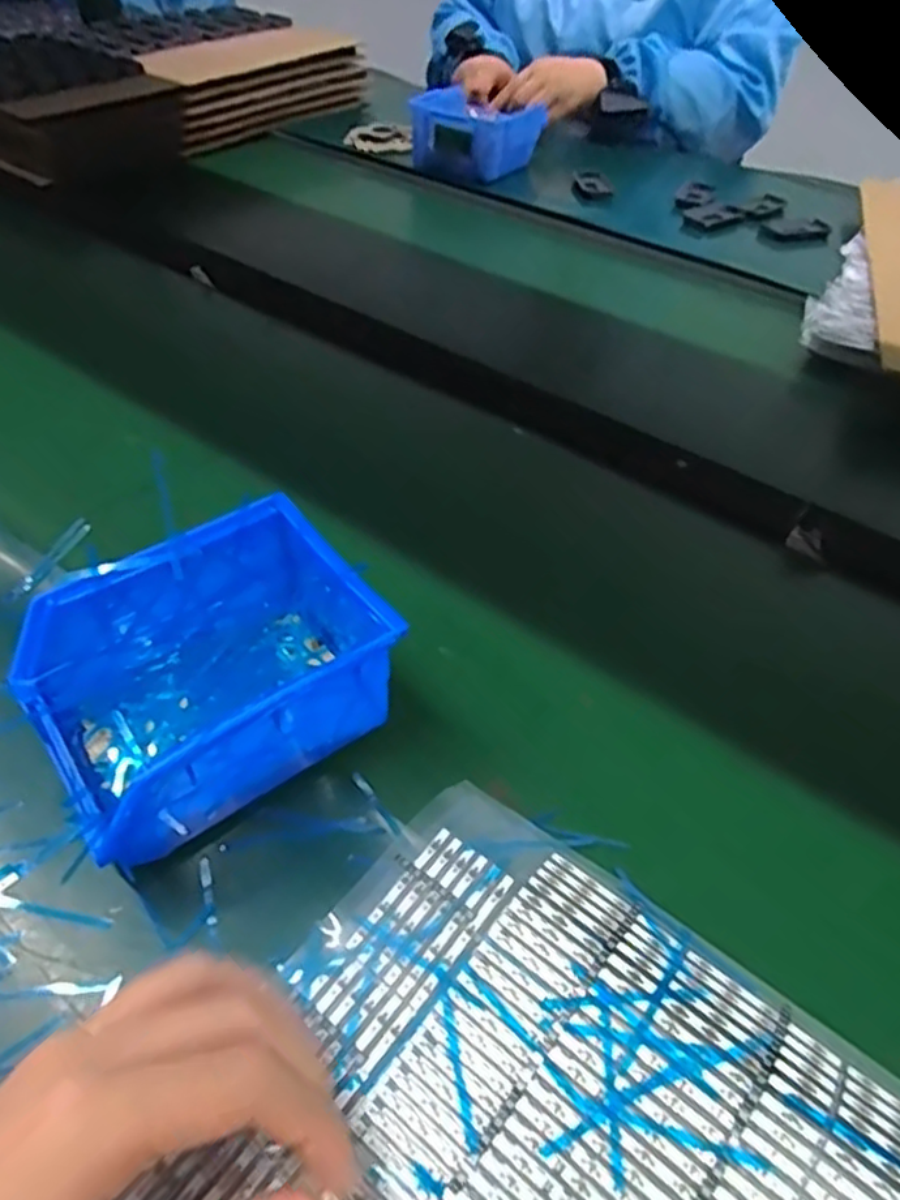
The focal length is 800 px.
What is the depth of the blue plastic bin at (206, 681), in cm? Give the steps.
Edge pixels: (55, 769), (387, 603)
Actual span ≈ 16.3 cm
Span in pixels = √((387 - 55)² + (769 - 603)²) = 371 px
Distance from the camera = focal length · actual span / span in pixels = 800 · 16.3 / 371 = 35.1 cm
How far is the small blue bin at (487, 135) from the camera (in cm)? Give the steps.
Edge pixels: (411, 124), (547, 124)
Actual span ≈ 16.0 cm
Span in pixels = 547 - 411 = 136 px
Distance from the camera = focal length · actual span / span in pixels = 800 · 16.0 / 136 = 94.1 cm
